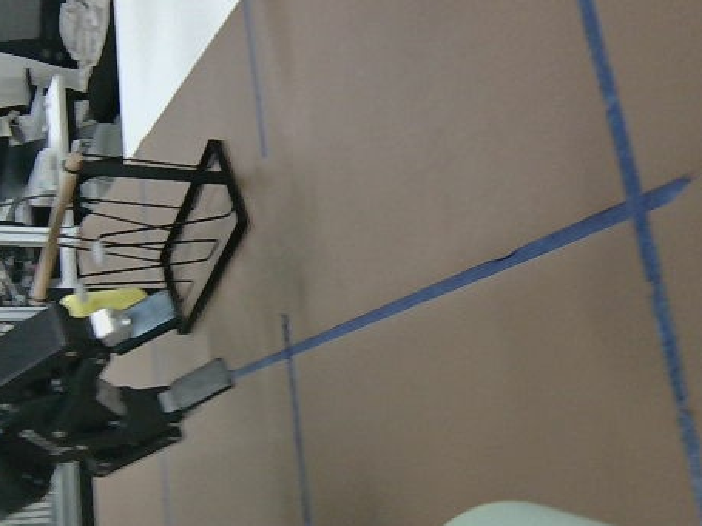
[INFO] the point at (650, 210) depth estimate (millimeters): 372
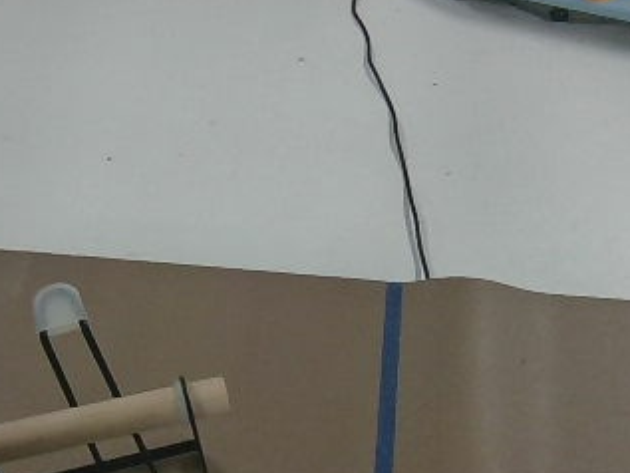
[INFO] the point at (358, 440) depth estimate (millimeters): 509
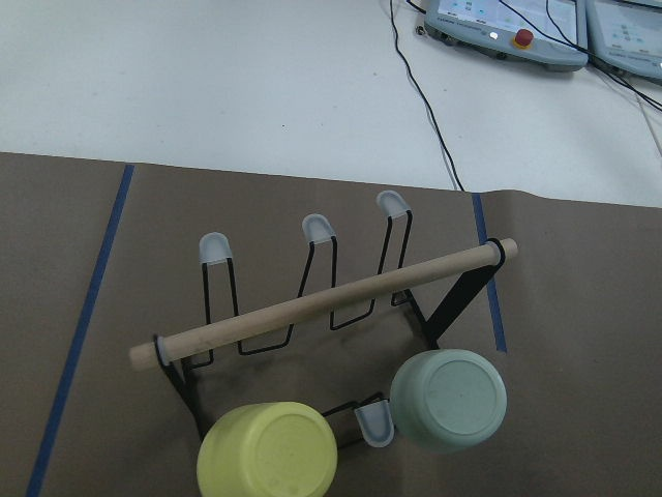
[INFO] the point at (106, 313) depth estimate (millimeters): 450
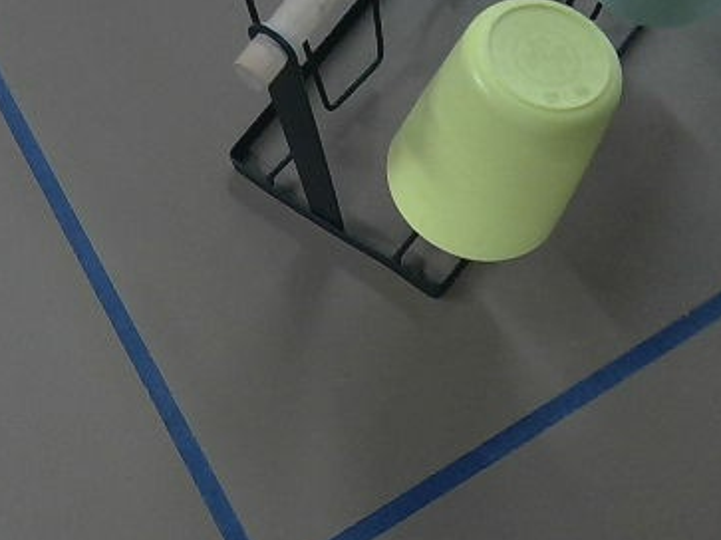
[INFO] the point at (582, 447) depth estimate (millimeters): 432
